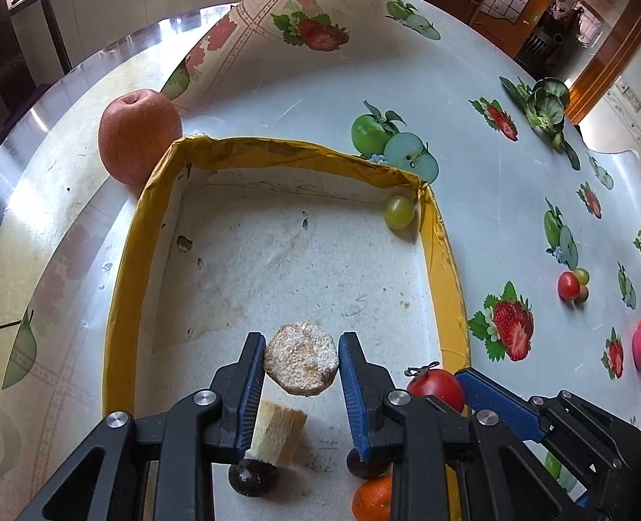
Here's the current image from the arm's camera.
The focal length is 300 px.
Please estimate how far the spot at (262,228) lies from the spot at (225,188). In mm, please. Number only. 42
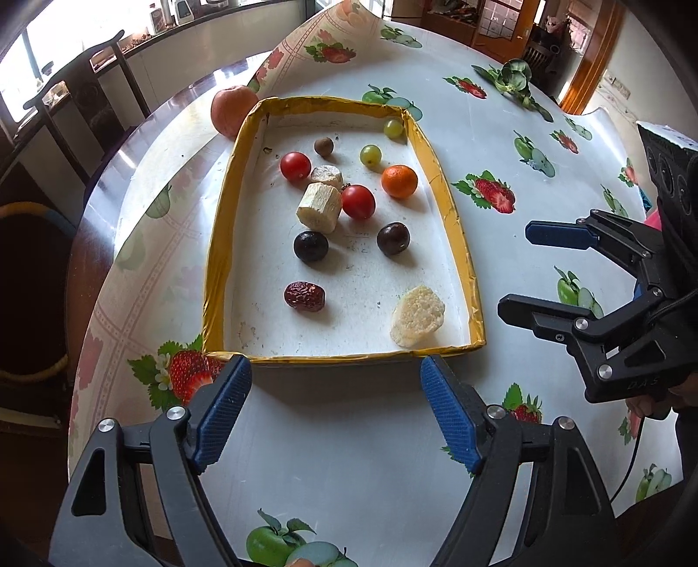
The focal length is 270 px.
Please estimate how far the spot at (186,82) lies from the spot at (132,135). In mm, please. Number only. 803
